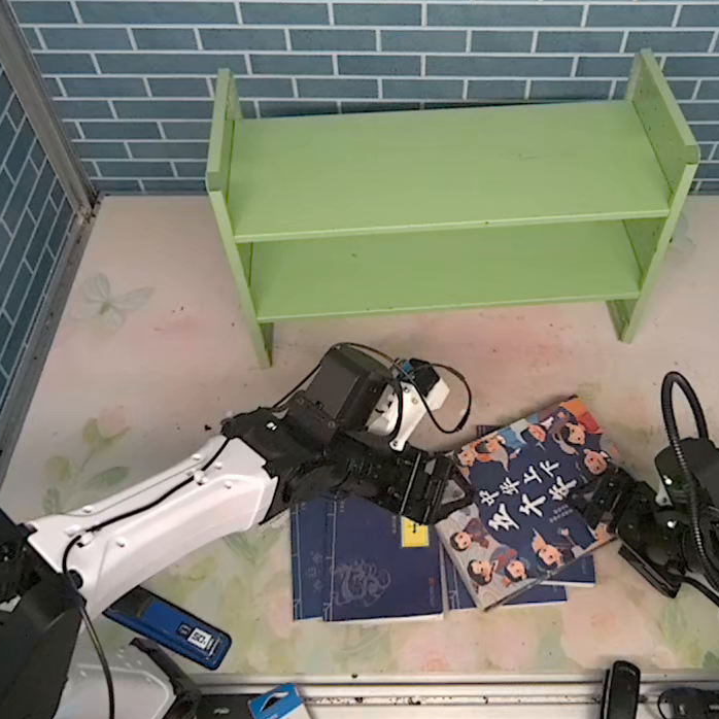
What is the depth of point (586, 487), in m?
0.827
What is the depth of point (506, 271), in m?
0.978
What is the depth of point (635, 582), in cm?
85.4
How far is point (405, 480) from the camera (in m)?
0.726
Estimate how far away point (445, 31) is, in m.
1.054
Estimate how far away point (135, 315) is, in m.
1.097
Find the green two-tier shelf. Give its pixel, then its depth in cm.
(343, 215), 82.9 cm
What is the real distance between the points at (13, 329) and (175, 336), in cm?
23.1
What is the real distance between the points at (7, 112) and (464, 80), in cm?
65.6
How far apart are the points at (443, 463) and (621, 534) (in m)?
0.195
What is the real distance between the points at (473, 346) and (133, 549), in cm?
63.1
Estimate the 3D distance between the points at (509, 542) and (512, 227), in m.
0.349
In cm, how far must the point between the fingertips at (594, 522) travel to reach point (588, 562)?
4.4
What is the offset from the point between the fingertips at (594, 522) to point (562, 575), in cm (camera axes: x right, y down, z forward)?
-4.3, 4.5, -3.6
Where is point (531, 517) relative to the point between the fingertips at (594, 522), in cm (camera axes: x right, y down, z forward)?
-7.4, -0.9, -1.0
